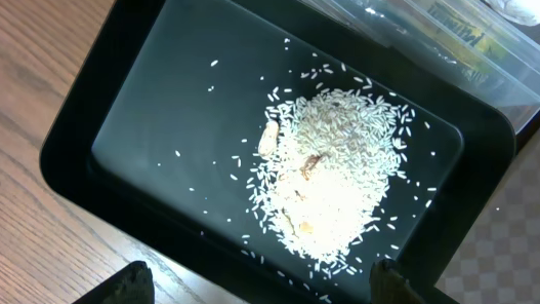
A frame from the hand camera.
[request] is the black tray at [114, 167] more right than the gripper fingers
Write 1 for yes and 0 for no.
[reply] 0
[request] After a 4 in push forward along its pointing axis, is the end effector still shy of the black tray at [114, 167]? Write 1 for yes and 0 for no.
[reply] 1
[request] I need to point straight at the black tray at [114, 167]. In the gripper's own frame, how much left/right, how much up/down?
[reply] left: 4.4 in, then down: 1.9 in
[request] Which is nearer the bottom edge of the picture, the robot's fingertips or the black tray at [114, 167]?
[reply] the robot's fingertips
